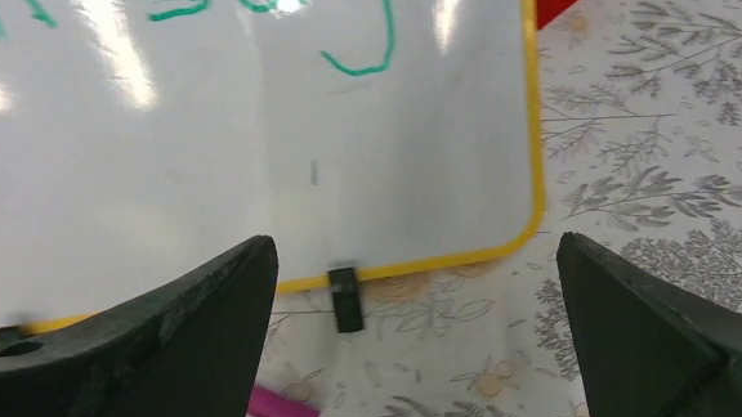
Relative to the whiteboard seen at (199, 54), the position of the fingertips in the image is lower.
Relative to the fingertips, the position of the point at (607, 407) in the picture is lower.
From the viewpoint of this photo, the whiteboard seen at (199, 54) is 22.6 cm away.
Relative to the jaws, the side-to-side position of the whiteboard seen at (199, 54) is 8.9 cm left.
